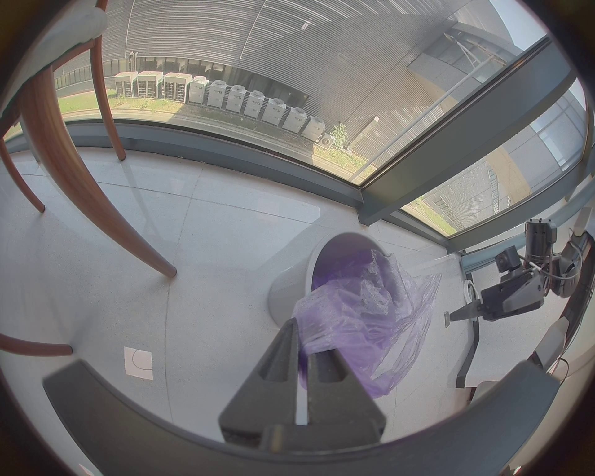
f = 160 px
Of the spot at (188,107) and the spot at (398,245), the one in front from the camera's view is the spot at (188,107).
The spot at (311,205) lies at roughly 56.9 centimeters from the camera.
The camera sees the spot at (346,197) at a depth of 62.8 centimeters.
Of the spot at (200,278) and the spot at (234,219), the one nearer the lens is the spot at (200,278).
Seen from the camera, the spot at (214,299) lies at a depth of 32.5 centimeters.
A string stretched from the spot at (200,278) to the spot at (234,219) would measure 17.6 centimeters.
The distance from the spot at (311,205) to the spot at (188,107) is 51.8 centimeters.
